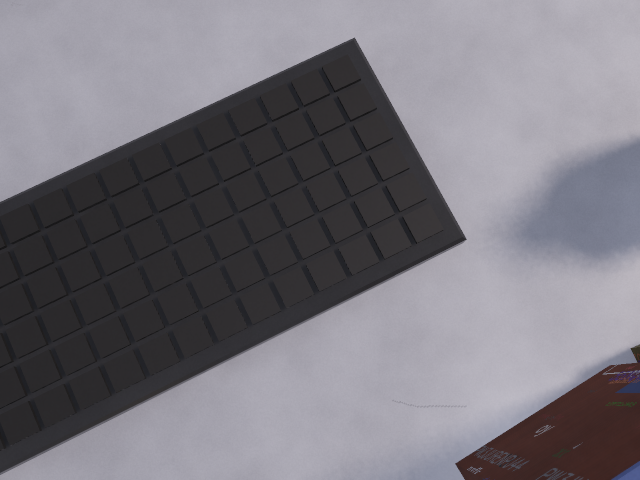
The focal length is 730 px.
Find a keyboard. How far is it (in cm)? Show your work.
Position in the image: (205, 245)
Opposite edges: (126, 143), (233, 357)
Apparent span = √((233 − 126)² + (357 − 143)²) = 239 px
Actual span ≈ 12.9 cm
Distance = focal length × actual span / apparent span = 730 × 12.9 / 239 = 39.4 cm
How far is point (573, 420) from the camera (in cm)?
31.2
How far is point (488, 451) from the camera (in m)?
0.35
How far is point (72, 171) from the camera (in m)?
0.39
